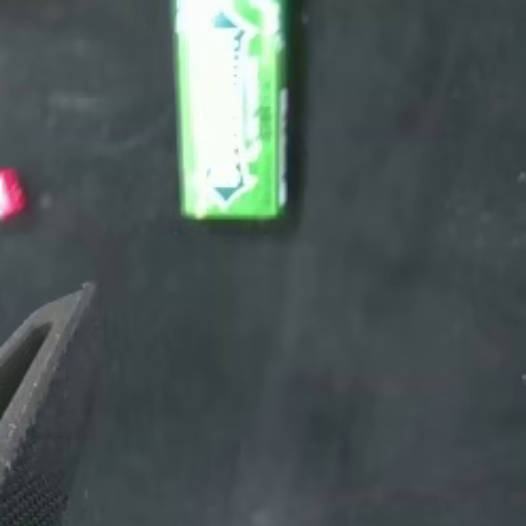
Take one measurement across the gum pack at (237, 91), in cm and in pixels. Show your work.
Physical size ≈ 3.0 cm
Edge pixels: (177, 91), (288, 91)
Size in pixels = 288 - 177 = 111 px
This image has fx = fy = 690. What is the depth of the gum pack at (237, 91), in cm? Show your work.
Distance = focal length × physical size / size in pixels = 690 × 3.0 / 111 = 18.6 cm
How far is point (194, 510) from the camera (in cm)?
25.5
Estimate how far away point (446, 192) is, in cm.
21.2
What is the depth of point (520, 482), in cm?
24.6
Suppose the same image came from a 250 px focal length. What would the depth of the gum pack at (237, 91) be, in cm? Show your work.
Distance = focal length × physical size / size in pixels = 250 × 3.0 / 111 = 6.8 cm
